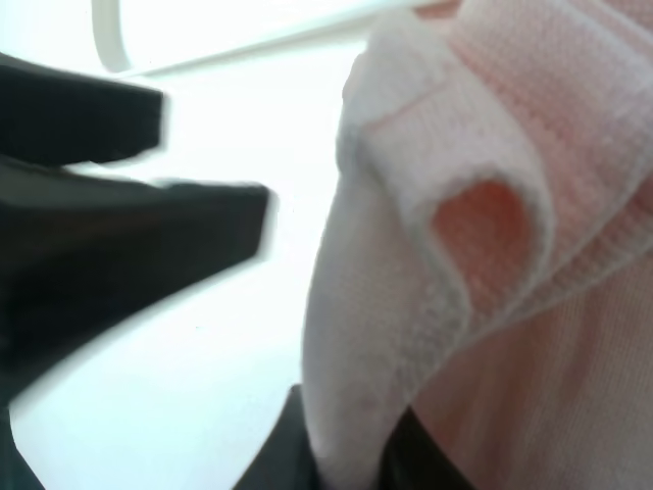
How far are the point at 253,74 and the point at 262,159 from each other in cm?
3.5

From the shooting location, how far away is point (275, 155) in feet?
0.84

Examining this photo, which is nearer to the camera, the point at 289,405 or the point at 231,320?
the point at 289,405

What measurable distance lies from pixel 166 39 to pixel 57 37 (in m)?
0.16

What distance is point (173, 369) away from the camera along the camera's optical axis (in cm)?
36.6

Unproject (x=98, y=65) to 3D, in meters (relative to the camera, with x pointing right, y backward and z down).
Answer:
(-0.139, -0.378, -0.109)

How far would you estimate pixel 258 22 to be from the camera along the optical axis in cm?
25.2

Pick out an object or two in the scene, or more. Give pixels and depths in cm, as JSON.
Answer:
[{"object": "white tray", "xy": [108, 42], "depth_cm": 36.1}]

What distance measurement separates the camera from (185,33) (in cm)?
29.6

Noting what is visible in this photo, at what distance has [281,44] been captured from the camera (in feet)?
0.80

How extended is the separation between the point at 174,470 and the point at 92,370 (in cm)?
13.6

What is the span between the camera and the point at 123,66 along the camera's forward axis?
352mm

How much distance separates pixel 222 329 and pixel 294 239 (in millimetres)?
84

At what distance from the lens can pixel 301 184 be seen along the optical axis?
24.5 centimetres

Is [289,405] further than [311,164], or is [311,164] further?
[311,164]

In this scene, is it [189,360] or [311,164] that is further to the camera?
[189,360]

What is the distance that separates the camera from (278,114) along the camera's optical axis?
250 mm

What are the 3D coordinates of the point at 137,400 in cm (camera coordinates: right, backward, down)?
(-12.8, -41.9, 10.3)
